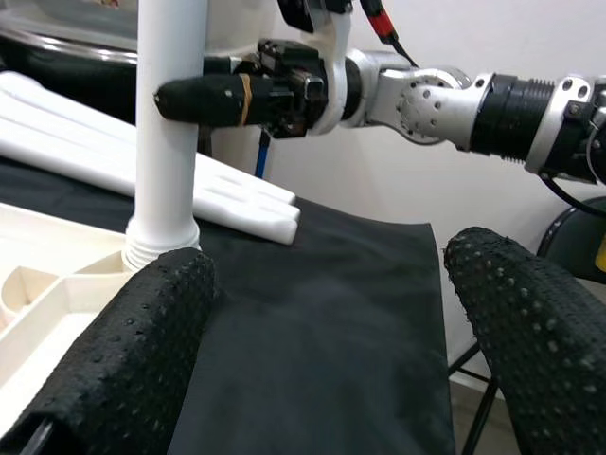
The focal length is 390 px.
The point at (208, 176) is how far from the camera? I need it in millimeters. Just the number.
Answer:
440
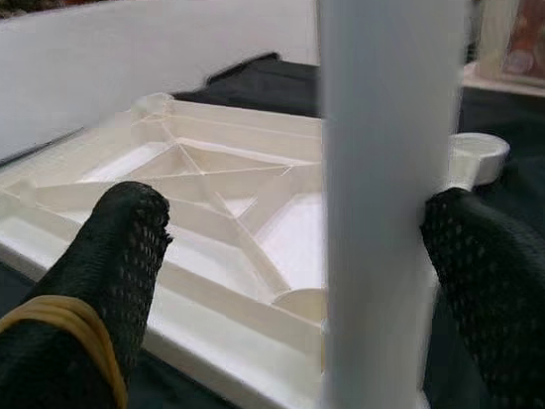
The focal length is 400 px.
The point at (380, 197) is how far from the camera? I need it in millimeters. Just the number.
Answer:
97
